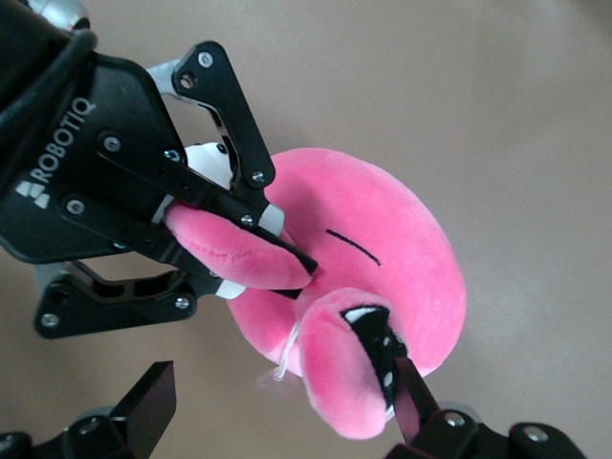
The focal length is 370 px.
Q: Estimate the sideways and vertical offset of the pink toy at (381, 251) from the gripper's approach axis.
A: Right: 5 cm; up: 5 cm
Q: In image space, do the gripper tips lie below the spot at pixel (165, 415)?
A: No
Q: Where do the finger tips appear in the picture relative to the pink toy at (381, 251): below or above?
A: Below
